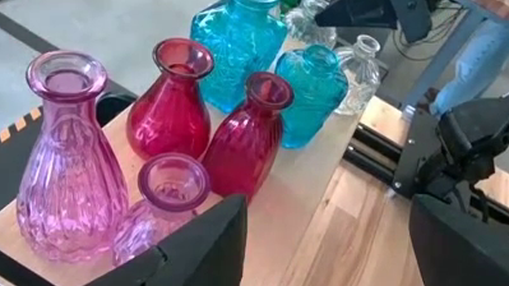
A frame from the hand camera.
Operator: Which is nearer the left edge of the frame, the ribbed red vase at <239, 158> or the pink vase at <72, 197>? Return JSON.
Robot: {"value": "the pink vase"}
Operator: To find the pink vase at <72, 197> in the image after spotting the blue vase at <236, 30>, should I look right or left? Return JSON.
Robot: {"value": "left"}
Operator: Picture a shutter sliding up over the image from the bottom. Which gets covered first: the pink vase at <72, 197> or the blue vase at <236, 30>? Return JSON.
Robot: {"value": "the pink vase"}
